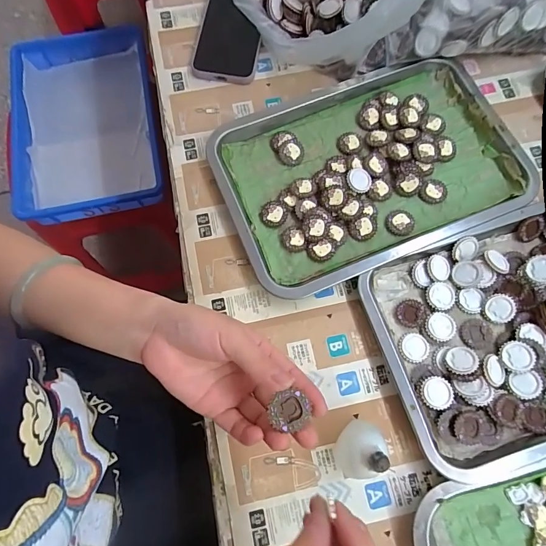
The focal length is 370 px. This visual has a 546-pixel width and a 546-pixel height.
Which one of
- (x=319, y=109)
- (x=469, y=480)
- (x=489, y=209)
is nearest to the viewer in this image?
(x=469, y=480)

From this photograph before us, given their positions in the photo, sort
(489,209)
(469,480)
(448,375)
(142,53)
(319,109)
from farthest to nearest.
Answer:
(142,53) > (319,109) > (489,209) > (448,375) > (469,480)

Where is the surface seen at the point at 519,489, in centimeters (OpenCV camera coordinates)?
(21.1, 18.5, 31.1)

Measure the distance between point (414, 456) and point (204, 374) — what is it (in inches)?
8.24

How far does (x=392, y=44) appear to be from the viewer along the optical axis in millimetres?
420

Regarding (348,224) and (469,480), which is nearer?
(469,480)

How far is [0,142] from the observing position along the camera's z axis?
1330 mm

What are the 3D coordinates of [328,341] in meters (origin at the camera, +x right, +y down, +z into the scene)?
(0.055, 0.067, 0.359)

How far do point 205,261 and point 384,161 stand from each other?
8.77 inches

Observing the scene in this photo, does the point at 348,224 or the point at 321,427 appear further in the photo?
the point at 348,224

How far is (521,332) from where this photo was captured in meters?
0.342

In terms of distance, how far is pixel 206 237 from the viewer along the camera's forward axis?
394 millimetres

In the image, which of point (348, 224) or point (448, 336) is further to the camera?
point (348, 224)

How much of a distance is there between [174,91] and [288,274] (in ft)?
0.881

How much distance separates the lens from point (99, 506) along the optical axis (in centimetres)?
25.0

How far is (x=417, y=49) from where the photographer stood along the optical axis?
1.357 feet

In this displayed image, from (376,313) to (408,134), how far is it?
210 millimetres

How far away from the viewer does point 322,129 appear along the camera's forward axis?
43.2cm

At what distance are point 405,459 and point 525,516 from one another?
103 mm

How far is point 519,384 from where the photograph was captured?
325 millimetres

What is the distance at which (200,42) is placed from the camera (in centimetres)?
46.4

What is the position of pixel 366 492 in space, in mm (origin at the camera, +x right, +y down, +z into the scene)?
(82, 192, 320)

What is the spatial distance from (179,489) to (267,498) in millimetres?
159
